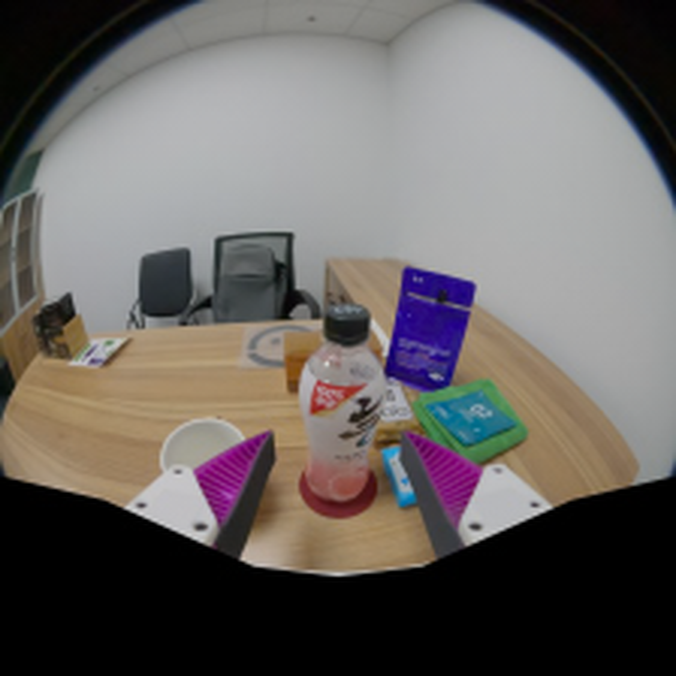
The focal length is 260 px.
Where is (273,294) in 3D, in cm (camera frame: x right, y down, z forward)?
(-29.6, -19.4, 116.1)

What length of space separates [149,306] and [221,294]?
61.3 centimetres

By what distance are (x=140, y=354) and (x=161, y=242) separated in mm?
1300

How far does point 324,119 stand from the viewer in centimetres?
122.0

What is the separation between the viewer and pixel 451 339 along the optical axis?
0.40 m

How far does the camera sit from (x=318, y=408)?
180 mm

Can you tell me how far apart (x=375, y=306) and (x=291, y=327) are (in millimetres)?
270

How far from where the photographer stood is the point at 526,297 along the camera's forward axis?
645 mm

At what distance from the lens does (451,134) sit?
802mm

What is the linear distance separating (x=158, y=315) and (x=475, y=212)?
1.69 metres

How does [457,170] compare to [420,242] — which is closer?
[457,170]

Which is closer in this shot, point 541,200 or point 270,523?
point 270,523

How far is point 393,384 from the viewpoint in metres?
0.40

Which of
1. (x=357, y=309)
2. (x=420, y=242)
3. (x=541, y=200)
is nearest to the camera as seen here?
(x=357, y=309)

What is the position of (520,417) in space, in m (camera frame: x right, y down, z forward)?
(0.314, 0.140, 0.359)

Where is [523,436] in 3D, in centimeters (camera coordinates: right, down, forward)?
(27.8, 14.9, 30.1)

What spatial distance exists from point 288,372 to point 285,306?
2.925 feet

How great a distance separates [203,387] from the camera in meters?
0.41

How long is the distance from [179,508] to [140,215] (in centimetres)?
191.7

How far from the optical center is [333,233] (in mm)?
1584

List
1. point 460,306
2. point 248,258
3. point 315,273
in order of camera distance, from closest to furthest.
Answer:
point 460,306, point 248,258, point 315,273

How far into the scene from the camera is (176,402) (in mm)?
366

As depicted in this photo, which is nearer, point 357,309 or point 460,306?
point 357,309
